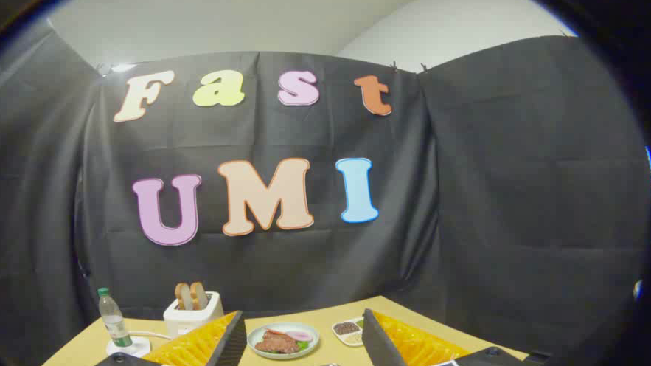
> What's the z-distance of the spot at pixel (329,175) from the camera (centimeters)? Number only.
98.4
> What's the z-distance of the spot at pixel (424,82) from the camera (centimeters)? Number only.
118.9
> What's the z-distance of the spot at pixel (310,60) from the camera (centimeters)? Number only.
110.5
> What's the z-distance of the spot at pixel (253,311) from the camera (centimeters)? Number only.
77.2
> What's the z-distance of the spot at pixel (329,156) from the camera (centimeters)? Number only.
100.1
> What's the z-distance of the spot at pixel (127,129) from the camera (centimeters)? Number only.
77.9
